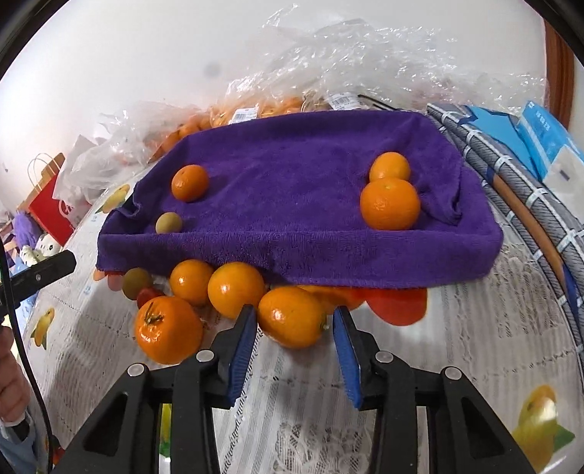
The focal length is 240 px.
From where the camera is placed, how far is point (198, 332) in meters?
0.120

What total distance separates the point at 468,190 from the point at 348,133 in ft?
0.525

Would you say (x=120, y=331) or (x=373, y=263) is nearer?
(x=373, y=263)

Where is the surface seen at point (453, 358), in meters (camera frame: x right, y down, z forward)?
(0.088, 0.065, 0.093)

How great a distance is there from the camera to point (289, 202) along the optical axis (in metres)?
0.197

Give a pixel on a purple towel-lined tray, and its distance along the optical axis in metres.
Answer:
(368, 252), 0.118 metres

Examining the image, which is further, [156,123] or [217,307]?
[156,123]

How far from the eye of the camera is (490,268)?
109mm

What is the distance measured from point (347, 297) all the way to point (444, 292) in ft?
0.206

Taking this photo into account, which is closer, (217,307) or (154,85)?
(217,307)

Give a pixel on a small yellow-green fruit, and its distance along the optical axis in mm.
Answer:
(169, 222), 186 mm

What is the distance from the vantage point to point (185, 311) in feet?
0.390

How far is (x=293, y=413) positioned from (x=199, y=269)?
10.0 cm

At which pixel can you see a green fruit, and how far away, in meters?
[137, 283], 0.152 meters

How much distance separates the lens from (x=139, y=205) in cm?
21.3

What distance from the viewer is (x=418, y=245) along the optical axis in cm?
10.9

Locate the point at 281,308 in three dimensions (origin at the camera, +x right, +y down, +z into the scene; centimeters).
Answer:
(-0.5, 3.3, 10.5)

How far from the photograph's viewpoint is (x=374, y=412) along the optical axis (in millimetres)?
87

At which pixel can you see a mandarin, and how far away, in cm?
(190, 183), 21.6 cm

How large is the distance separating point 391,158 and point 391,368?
158 mm

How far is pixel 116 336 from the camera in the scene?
0.142m
